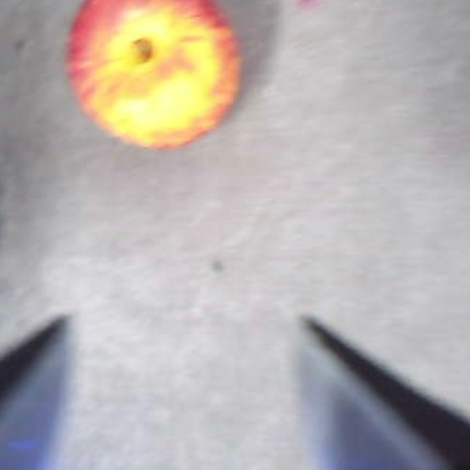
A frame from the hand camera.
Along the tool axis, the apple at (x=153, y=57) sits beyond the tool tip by 14.9 centimeters.
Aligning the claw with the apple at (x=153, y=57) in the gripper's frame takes 1.4 centimeters left and 3.6 centimeters up.
